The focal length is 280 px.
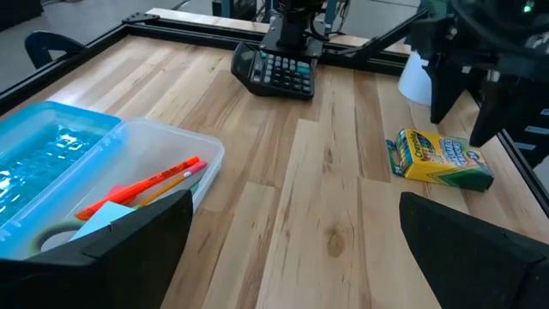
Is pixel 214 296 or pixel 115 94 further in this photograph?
pixel 115 94

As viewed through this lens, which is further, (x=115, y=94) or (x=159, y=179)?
(x=115, y=94)

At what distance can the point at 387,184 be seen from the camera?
0.346 meters

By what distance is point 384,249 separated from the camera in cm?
28.4

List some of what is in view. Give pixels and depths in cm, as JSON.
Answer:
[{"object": "marker", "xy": [141, 189], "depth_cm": 29.3}]

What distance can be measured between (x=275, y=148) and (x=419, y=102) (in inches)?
11.49

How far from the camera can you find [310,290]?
24.9 centimetres

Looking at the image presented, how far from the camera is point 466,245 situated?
0.244 feet

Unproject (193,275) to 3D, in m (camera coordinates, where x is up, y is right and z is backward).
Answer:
(-0.107, -0.075, -0.251)

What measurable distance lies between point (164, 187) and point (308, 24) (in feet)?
1.398

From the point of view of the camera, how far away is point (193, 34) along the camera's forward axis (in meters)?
0.598

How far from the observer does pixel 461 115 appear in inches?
18.73

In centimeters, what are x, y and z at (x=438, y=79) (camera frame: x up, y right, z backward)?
(8.9, 18.6, -31.5)

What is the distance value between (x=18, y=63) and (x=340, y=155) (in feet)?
8.842

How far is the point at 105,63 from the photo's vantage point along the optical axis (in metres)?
0.512

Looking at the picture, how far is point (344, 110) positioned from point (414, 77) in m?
0.144

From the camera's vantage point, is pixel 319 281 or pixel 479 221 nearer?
pixel 479 221

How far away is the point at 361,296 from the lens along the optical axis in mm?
249
